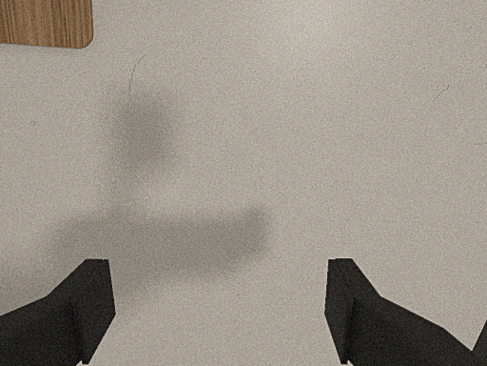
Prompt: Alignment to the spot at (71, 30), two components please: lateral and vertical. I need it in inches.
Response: left by 3.4 / up by 3.9

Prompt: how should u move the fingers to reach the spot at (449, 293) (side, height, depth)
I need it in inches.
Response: right by 6.2 / down by 3.0 / forward by 4.2

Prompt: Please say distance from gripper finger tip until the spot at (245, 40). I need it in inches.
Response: 5.4

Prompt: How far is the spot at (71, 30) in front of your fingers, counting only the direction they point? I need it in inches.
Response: 3.7

